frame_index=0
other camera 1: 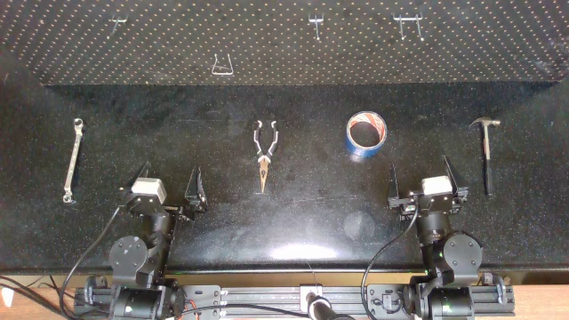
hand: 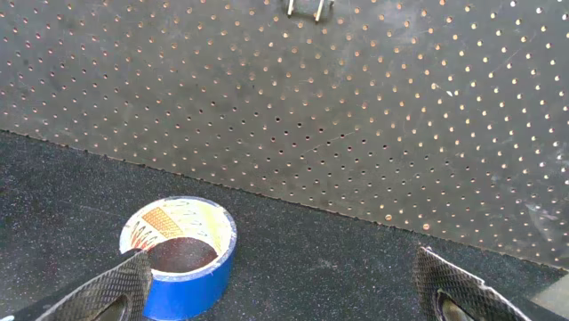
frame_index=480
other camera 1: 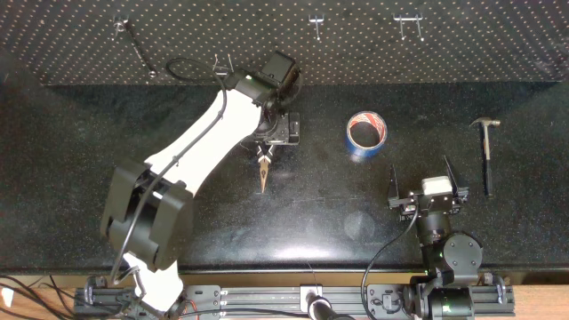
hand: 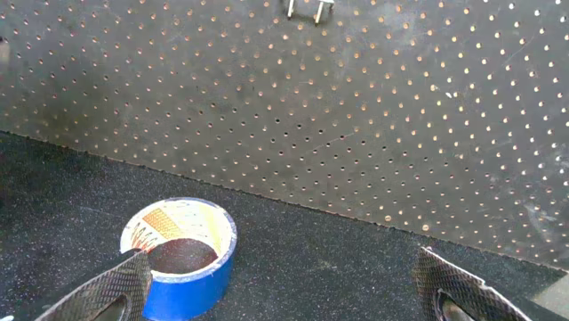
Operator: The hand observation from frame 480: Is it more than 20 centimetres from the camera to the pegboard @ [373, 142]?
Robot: Yes
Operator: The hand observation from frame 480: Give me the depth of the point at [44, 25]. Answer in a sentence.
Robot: Its depth is about 32.0 centimetres.
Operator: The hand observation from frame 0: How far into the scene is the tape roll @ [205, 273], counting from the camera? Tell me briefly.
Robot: Roughly 20.9 centimetres.
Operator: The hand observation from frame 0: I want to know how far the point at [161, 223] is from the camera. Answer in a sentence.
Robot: That's 26.0 centimetres.
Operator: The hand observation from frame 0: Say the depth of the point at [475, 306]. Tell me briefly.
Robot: Roughly 6.7 centimetres.
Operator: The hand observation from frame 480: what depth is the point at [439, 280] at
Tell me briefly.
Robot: Maybe 8.3 centimetres.
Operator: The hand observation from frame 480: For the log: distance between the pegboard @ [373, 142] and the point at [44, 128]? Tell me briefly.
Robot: Somewhere around 41.5 centimetres.
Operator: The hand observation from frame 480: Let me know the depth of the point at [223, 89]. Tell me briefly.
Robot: 33.2 centimetres, roughly.
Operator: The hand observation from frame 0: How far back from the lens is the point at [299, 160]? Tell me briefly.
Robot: 35.8 centimetres from the camera.
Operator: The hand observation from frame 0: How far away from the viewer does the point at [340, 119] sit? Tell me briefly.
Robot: Somewhere near 33.4 centimetres.
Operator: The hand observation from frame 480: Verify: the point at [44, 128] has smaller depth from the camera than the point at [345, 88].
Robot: No
